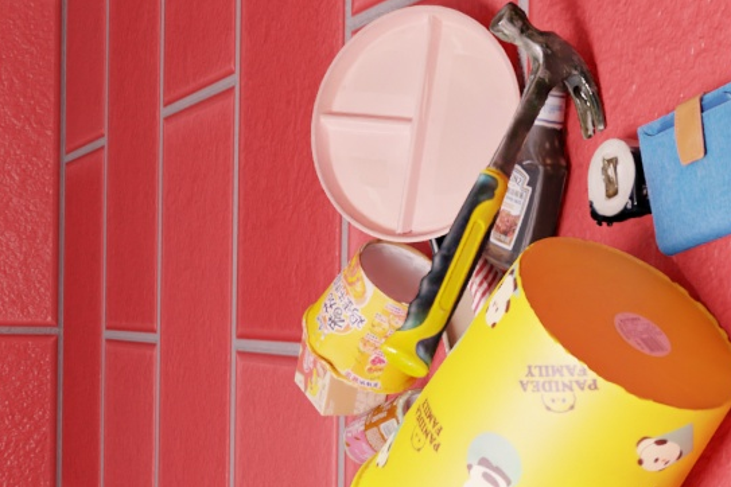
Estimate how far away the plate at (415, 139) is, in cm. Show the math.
Edges: (471, 17), (345, 219)
Real size ≈ 23.2 cm
Size in the image = sqrt((471 - 345)^2 + (219 - 17)^2) = 238 px
Focal length ≈ 1240 px
Depth = focal length * real size / size in the image = 1240 * 23.2 / 238 = 120.9 cm
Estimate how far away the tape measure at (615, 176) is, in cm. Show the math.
Edges: (614, 138), (614, 223)
Real size ≈ 6.9 cm
Size in the image = 223 - 138 = 85 px
Depth = focal length * real size / size in the image = 1240 * 6.9 / 85 = 100.7 cm
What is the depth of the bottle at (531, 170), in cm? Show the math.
Edges: (564, 90), (500, 270)
Real size ≈ 17.1 cm
Size in the image = sqrt((564 - 500)^2 + (270 - 90)^2) = 191 px
Depth = focal length * real size / size in the image = 1240 * 17.1 / 191 = 111.0 cm
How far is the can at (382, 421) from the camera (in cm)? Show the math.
Edges: (345, 452), (422, 387)
Real size ≈ 10.7 cm
Size in the image = sqrt((422 - 345)^2 + (452 - 387)^2) = 101 px
Depth = focal length * real size / size in the image = 1240 * 10.7 / 101 = 131.4 cm
